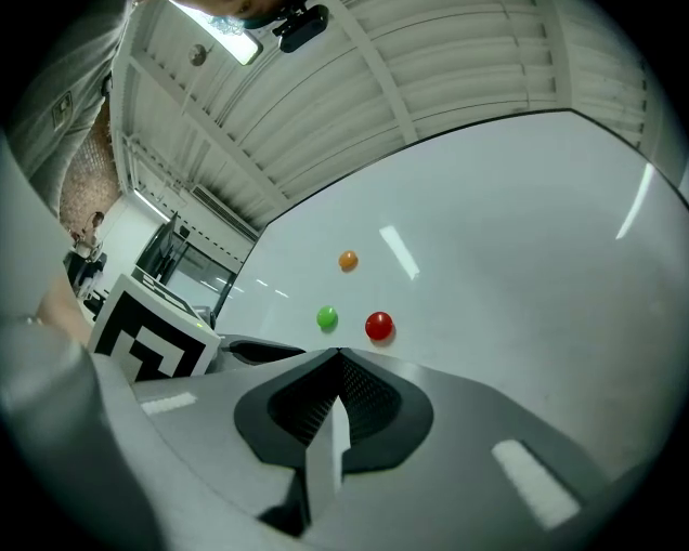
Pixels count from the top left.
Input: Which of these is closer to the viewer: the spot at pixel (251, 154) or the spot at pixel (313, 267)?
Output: The spot at pixel (313, 267) is closer.
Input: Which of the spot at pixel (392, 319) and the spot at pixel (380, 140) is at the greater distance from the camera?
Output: Looks like the spot at pixel (380, 140).
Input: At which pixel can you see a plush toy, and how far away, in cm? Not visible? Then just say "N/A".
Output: N/A
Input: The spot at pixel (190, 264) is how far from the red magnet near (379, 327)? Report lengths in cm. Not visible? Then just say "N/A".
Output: Around 499.6 centimetres, point to point.
